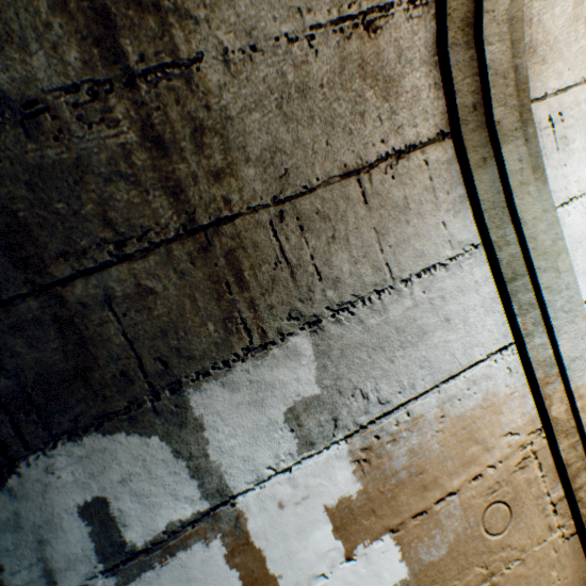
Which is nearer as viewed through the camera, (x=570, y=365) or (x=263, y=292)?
(x=263, y=292)

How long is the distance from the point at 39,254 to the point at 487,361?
1.25m

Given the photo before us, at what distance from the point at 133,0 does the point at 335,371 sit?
925 millimetres

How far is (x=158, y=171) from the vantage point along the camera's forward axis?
0.77 meters

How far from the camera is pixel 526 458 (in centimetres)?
113

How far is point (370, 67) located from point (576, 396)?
1153 millimetres

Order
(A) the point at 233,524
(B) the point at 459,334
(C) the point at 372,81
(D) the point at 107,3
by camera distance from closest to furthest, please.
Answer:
(D) the point at 107,3
(A) the point at 233,524
(C) the point at 372,81
(B) the point at 459,334

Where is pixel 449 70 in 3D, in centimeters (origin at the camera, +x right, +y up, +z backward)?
(41, 58, -96)

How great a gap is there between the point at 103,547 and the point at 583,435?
1436mm

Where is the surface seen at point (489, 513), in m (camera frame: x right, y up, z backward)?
(0.62, -0.70, -1.09)

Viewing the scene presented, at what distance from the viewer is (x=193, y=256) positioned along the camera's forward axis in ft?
2.70

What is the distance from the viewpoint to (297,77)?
0.84m

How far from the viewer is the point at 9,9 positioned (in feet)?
1.94

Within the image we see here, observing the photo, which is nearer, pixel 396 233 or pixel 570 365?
pixel 396 233

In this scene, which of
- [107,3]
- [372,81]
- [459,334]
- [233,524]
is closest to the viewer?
[107,3]

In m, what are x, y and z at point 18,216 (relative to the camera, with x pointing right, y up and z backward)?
(-0.57, 0.16, -0.69)

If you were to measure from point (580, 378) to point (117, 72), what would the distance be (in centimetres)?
150

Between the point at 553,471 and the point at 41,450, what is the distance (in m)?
1.53

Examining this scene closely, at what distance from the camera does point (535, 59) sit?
1088mm

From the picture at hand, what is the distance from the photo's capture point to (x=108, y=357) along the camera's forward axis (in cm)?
77

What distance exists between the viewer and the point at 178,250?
813 millimetres

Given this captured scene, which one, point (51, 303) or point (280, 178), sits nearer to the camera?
point (51, 303)

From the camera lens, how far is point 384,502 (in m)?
0.98
